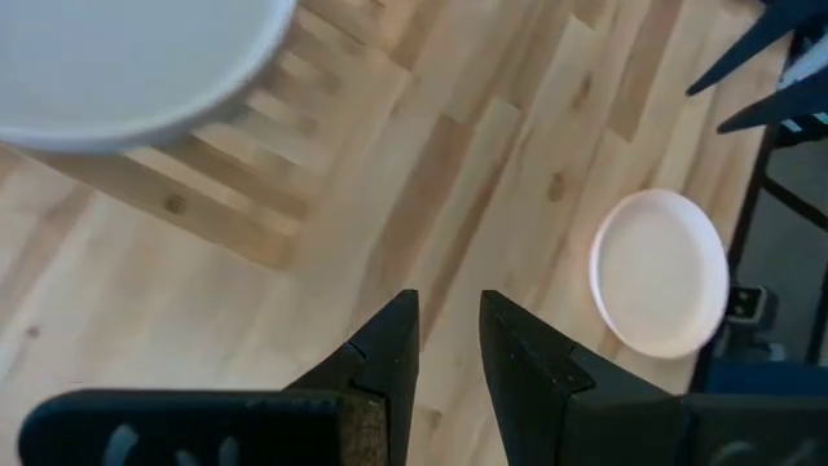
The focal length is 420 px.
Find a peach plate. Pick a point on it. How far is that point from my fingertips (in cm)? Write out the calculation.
Where the fingertips would meet: at (455, 309), depth ≈ 11.0 cm
Peach plate: at (660, 271), depth ≈ 49.5 cm
Forward = object depth - fingertip depth = 49.5 - 11.0 = 38.5 cm
Right of the fingertips ≈ 28.0 cm
Down from the fingertips ≈ 2.2 cm
Distance = √(forward² + right² + down²) = √(38.5² + 28.0² + 2.2²) = 47.7 cm
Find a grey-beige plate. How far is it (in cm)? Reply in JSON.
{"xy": [130, 65], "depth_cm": 17.8}
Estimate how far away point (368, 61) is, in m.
0.414
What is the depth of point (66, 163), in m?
0.189
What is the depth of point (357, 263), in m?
0.394
